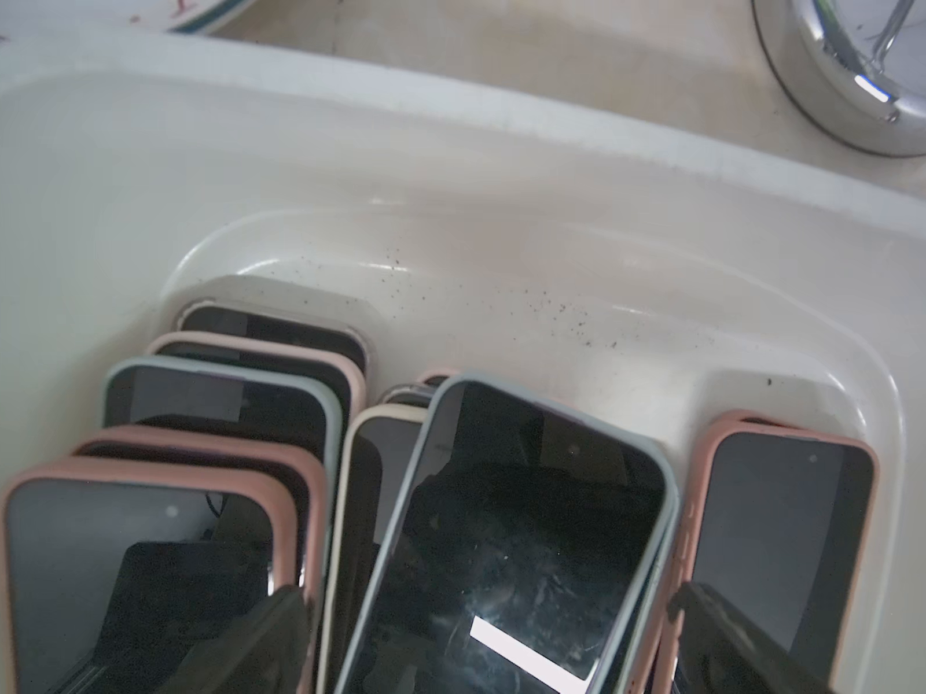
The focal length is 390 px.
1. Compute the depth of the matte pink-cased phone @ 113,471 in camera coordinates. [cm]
11 cm
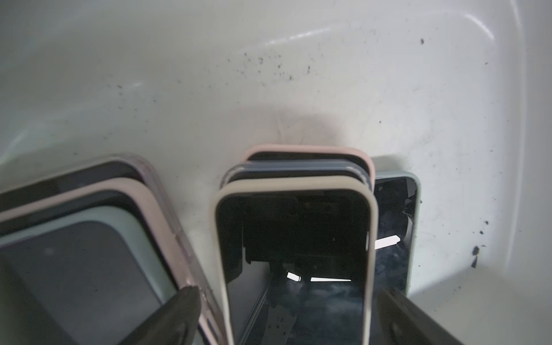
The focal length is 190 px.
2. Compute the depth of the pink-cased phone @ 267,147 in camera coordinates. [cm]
11 cm
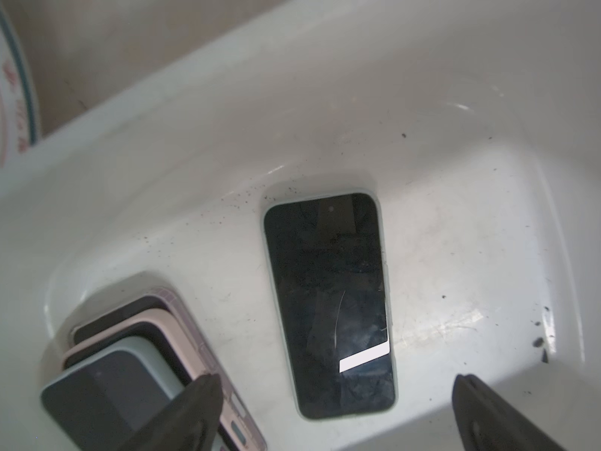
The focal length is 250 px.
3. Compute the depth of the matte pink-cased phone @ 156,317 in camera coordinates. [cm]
15 cm
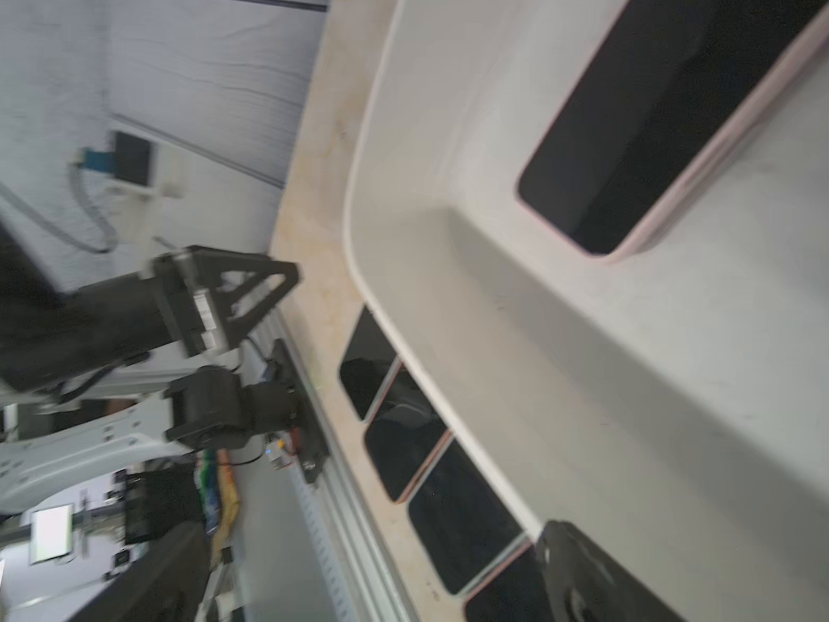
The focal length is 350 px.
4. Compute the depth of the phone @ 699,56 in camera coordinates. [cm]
15 cm
